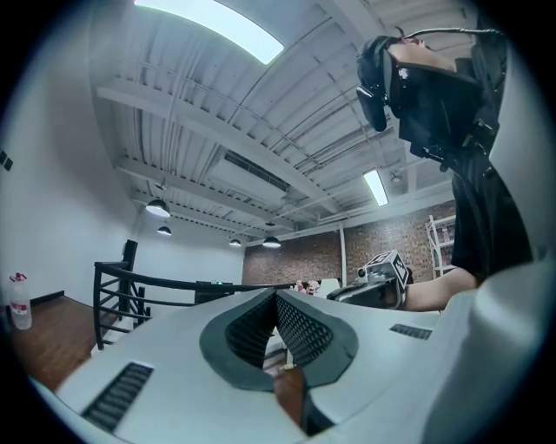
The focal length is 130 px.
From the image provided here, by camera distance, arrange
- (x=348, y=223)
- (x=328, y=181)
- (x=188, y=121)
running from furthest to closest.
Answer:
1. (x=348, y=223)
2. (x=328, y=181)
3. (x=188, y=121)

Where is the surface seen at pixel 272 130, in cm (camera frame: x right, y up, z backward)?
(-7.0, 122.7, -157.6)

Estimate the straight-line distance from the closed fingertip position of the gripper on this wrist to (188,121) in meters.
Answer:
2.03

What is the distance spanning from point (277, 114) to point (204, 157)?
1403mm

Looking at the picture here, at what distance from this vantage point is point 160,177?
7.472ft

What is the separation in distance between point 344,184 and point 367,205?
114.3 cm

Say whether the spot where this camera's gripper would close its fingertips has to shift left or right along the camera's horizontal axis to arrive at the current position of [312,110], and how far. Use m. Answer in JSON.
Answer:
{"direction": "right", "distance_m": 0.418}

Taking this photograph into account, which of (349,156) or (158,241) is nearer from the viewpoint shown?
(349,156)

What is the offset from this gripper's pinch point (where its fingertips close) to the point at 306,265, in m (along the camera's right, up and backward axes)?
(0.917, -1.411, -3.933)

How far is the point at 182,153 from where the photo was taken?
6.027ft

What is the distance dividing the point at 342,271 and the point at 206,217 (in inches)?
171.14

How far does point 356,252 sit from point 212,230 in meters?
4.99

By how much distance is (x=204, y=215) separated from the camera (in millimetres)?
3865

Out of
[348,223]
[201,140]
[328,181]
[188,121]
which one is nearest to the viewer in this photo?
[188,121]

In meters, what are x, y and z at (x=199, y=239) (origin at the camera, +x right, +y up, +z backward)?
(-2.958, -0.734, -4.519)

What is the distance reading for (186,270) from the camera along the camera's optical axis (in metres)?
4.08

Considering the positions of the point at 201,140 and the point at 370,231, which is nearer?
the point at 201,140

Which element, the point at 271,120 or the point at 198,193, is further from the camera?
the point at 198,193

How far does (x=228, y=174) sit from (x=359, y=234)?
3.50 m

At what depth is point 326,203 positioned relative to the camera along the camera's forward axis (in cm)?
282.6

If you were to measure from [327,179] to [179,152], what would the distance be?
2715 mm

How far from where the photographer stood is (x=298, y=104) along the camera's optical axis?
49.14 inches

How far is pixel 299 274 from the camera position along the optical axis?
4.08 metres

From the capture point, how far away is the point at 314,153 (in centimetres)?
188.0

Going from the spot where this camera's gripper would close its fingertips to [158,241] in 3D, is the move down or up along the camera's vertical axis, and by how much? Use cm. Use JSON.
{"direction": "down", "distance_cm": 68.9}

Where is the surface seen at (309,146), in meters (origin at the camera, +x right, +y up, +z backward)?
(0.478, 1.108, -1.764)

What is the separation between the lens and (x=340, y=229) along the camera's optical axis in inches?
139.88
